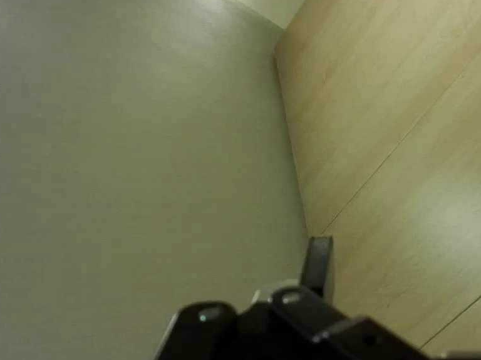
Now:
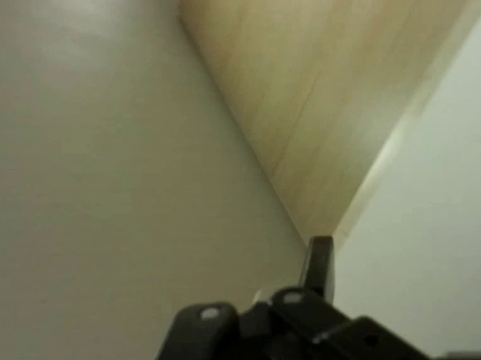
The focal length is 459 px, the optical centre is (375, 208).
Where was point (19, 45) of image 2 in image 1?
[113, 58]
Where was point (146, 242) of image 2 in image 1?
[163, 293]
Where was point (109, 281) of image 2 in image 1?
[109, 332]
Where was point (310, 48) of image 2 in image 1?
[390, 123]
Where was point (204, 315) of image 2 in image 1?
on the gripper
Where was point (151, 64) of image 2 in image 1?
[232, 98]
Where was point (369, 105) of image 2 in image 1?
[437, 205]
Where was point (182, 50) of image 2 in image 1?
[266, 89]
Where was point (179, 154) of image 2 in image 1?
[229, 198]
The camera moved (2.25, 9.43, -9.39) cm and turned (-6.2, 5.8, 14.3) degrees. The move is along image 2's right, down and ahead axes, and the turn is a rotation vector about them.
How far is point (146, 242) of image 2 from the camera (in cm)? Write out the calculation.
Same point in image 1: (163, 293)
Lens distortion: small
Corrected for the turn = (163, 293) rotated by (6.2, -5.8, -14.3) degrees = (132, 303)
Parallax in y = 303 - 242 = 61 px
Pixels from centre = 303 - 208 = 95 px
Depth = (focal length * move down - pixels from centre * move ahead) / parallax = (459 * 9.43 - 95 * (-9.39)) / 61 = (4328.37 - (-892.05)) / 61 = 5220.42 / 61 = 85.6 cm
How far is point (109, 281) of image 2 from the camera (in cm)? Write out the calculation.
Same point in image 1: (109, 332)
Lens distortion: small
Corrected for the turn = (109, 332) rotated by (6.2, -5.8, -14.3) degrees = (88, 355)
Parallax in y = 355 - 281 = 74 px
Pixels from centre = 355 - 208 = 147 px
Depth = (focal length * move down - pixels from centre * move ahead) / parallax = (459 * 9.43 - 147 * (-9.39)) / 74 = (4328.37 - (-1380.33)) / 74 = 5708.7 / 74 = 77.1 cm
